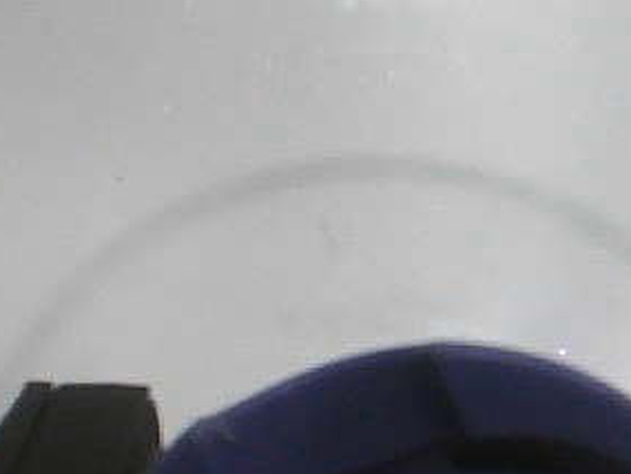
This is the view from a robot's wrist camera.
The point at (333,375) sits eighty-four millimetres from the camera.
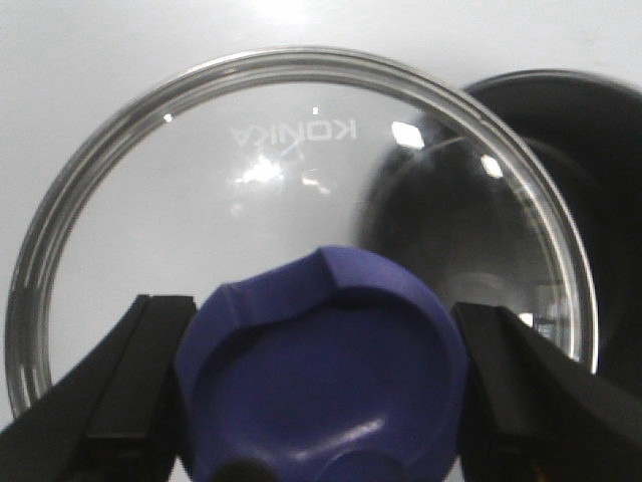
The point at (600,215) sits two hundred ninety millimetres from the camera.
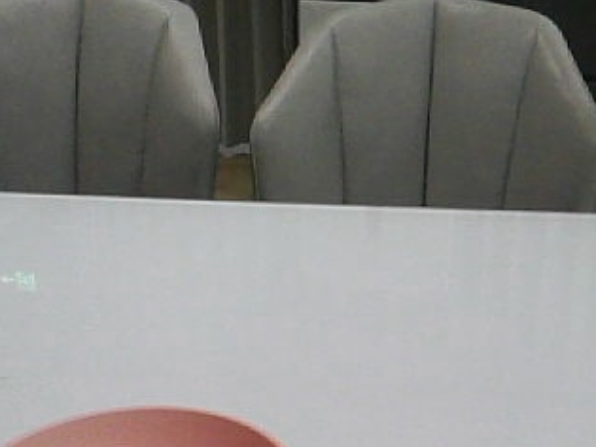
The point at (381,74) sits one thousand three hundred fifty-five millimetres from the camera.
